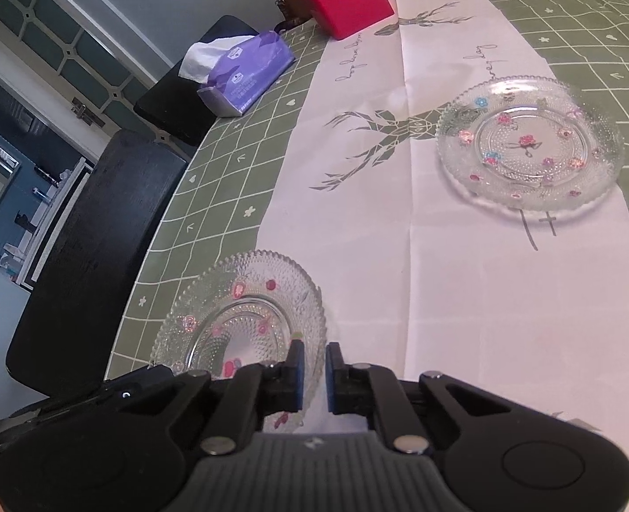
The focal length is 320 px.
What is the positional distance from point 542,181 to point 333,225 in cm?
16.4

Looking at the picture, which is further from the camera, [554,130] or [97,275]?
[97,275]

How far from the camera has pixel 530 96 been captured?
0.22 meters

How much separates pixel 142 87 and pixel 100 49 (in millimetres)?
295

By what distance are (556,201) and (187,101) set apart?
0.61m

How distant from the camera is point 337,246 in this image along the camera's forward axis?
248 mm

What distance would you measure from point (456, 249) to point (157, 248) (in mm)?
368

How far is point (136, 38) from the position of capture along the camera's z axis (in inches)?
33.96

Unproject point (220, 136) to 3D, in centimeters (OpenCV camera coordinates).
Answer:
(-14.8, -19.0, 48.5)

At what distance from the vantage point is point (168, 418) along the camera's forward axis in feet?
0.20

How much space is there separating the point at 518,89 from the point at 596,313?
21.1 cm

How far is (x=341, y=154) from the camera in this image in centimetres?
30.4

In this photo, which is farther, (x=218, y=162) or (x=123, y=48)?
(x=123, y=48)

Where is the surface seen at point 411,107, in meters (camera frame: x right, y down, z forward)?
(0.094, -0.145, 0.288)

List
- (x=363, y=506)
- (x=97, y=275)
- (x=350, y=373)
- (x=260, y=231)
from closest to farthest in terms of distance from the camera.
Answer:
1. (x=363, y=506)
2. (x=350, y=373)
3. (x=260, y=231)
4. (x=97, y=275)

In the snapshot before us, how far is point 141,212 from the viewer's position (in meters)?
0.46

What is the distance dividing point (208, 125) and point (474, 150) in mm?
502

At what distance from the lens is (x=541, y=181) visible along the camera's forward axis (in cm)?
18.2

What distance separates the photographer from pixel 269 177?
0.35m

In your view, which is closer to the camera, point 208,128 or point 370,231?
point 370,231

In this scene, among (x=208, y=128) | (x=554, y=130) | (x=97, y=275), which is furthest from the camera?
(x=208, y=128)

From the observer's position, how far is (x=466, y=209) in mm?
206

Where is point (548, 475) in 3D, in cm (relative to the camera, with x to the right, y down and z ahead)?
(4.3, 3.9, 3.8)
